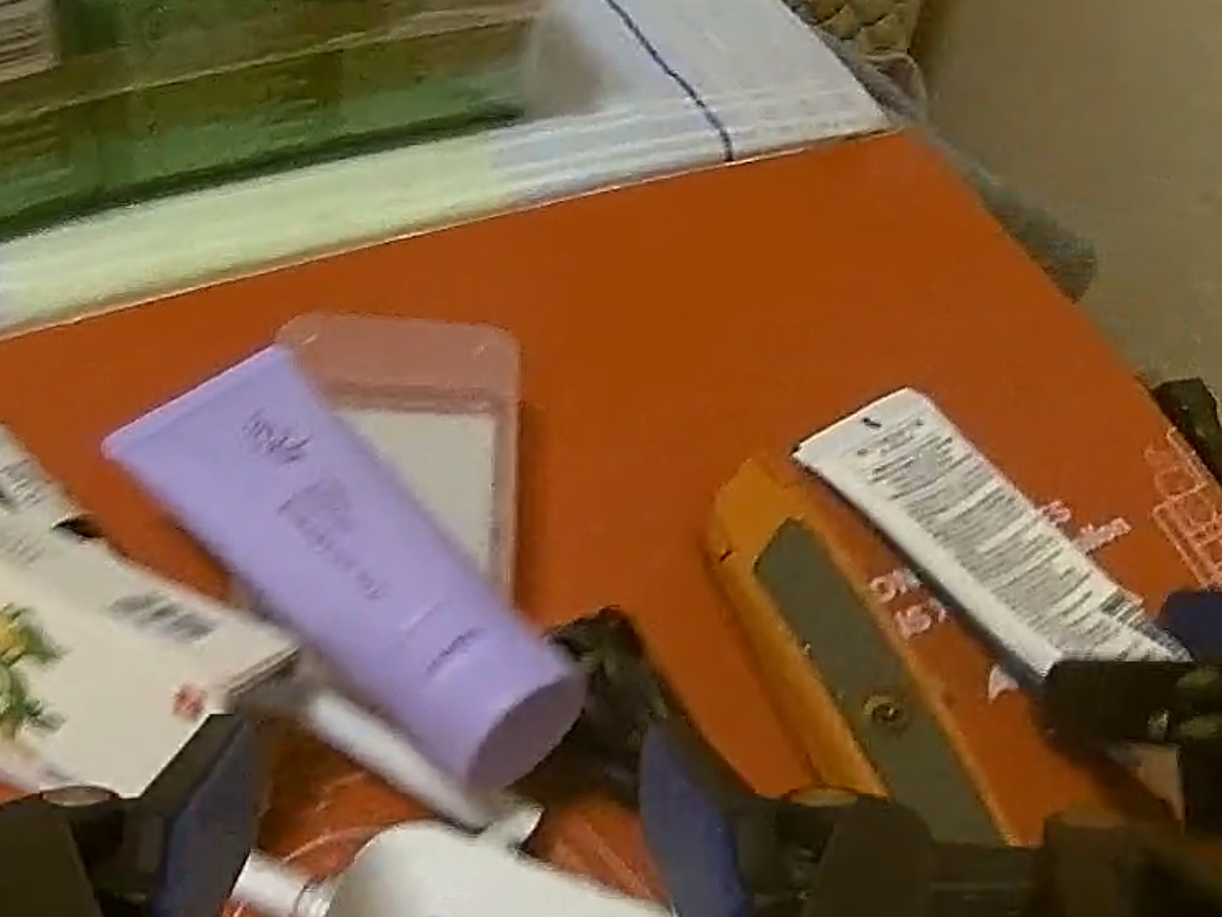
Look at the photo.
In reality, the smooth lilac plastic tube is 3.3 centimetres wide.
